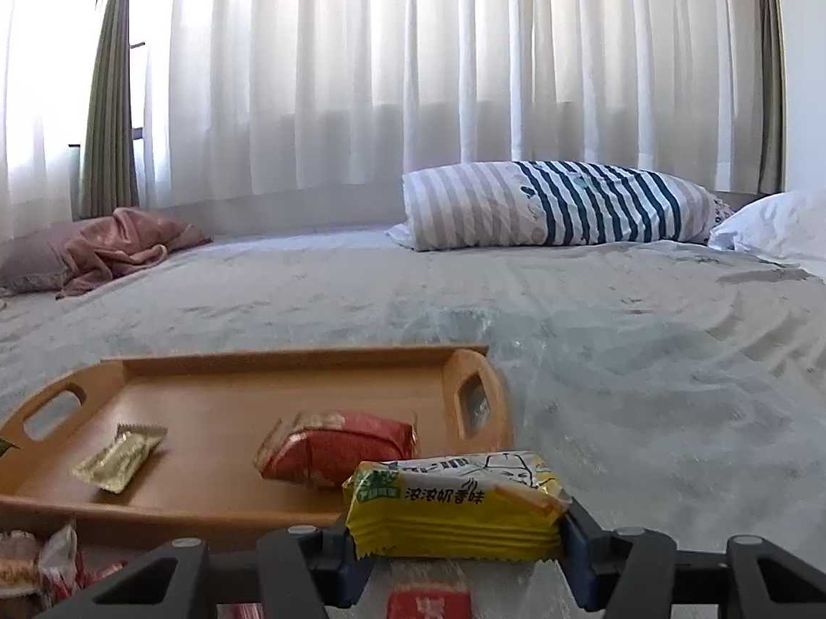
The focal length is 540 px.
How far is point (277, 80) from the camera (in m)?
1.50
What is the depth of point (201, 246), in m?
1.54
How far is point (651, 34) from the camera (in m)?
1.46
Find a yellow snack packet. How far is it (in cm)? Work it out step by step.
Location: (460, 498)
Edges: (347, 506), (565, 506)
Span in pixels = 565 - 347 = 218 px
Actual span ≈ 5.1 cm
Depth = focal length × actual span / span in pixels = 540 × 5.1 / 218 = 12.6 cm
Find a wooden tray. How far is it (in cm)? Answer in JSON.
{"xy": [200, 391], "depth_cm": 41.1}
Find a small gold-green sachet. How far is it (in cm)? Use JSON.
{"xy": [118, 456], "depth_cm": 28.7}
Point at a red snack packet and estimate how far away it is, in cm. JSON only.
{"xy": [336, 453], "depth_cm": 27.0}
